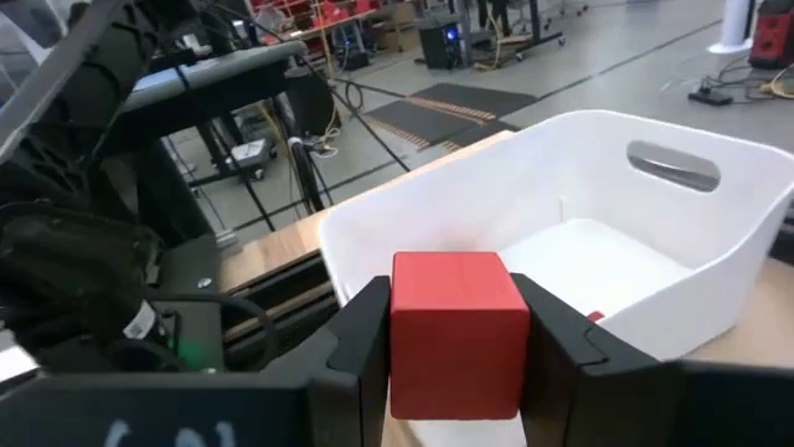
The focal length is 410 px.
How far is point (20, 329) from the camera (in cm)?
19.5
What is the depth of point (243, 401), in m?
0.036
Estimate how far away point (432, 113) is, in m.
3.259
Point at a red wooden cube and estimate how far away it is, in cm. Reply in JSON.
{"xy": [458, 334], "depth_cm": 8.2}
